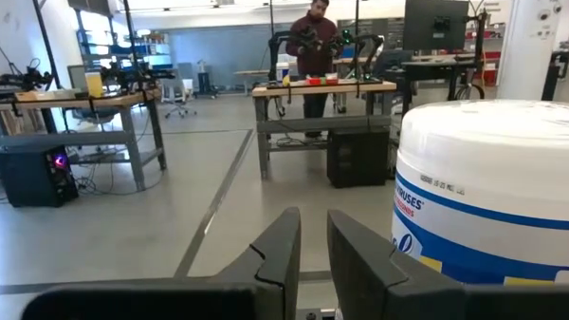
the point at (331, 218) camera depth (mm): 98
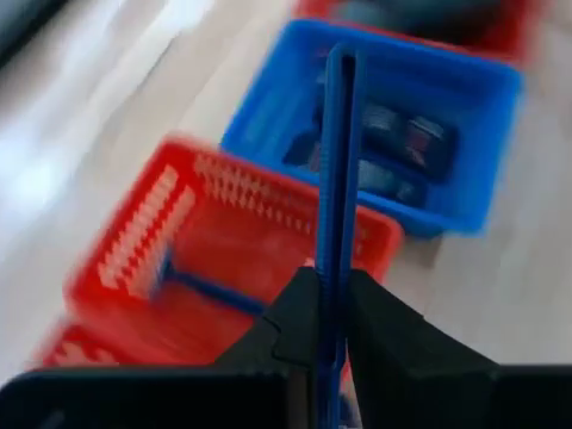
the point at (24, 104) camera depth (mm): 340
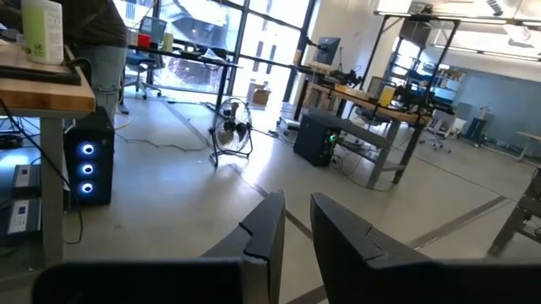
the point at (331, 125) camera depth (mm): 3114
